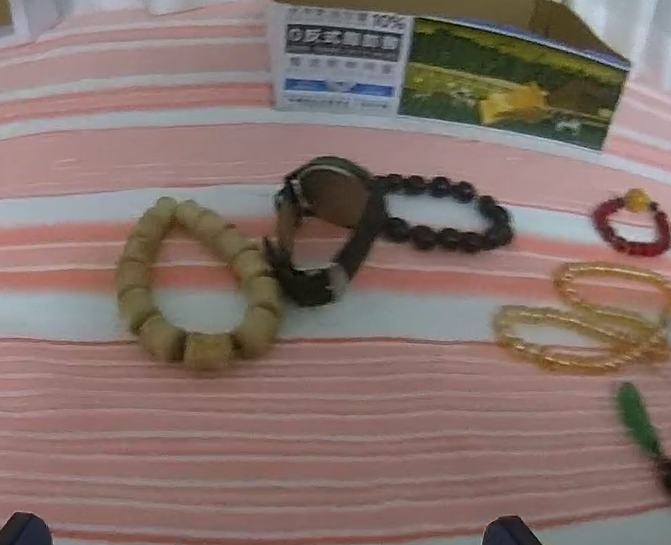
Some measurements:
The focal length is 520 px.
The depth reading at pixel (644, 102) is 22.6 in.
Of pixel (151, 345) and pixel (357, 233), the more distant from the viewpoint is pixel (357, 233).
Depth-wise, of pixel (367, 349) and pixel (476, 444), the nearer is pixel (476, 444).
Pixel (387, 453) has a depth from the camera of 6.4 in.
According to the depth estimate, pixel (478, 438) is 6.7 in from the camera.
